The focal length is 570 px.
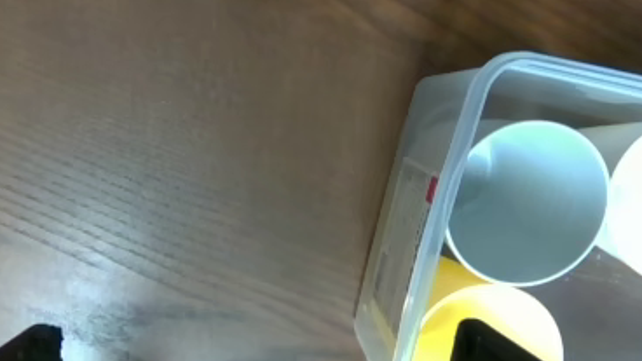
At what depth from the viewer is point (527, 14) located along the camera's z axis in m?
0.345

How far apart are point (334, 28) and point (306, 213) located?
108 millimetres

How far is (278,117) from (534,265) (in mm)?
152

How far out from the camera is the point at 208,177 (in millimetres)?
320

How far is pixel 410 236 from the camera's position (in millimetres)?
319

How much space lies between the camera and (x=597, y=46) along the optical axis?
0.359 metres

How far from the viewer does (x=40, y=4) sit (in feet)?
0.923

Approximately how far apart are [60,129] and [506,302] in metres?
0.249

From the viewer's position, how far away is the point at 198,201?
322 millimetres

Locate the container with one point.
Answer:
(416, 236)

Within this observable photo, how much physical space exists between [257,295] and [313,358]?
0.054 meters

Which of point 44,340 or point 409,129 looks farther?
point 409,129

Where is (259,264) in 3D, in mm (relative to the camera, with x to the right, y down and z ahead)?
(-38, 49, 337)

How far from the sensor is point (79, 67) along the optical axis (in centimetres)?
29.2

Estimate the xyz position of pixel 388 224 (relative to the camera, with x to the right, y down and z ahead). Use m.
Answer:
(0.038, 0.025, 0.343)

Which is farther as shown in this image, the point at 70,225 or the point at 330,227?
the point at 330,227

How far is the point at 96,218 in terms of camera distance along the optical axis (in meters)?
0.310

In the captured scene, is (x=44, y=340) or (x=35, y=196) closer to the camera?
(x=44, y=340)
